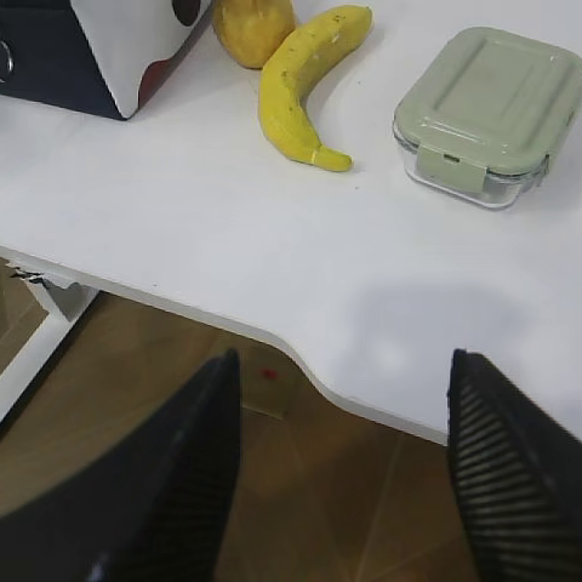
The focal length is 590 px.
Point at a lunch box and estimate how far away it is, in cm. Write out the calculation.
Position in the image: (492, 112)
Edge pixels: (418, 79), (559, 149)
Size in the image = √((559 - 418)² + (149 - 79)²) = 157 px
True size ≈ 10.6 cm
Depth = focal length · true size / size in the image = 590 · 10.6 / 157 = 39.8 cm
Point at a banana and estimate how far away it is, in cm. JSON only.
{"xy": [303, 81], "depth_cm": 45.8}
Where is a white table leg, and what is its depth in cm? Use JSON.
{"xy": [20, 363], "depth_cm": 122.2}
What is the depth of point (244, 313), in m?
0.36
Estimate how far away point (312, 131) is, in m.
0.43
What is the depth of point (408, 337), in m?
0.35
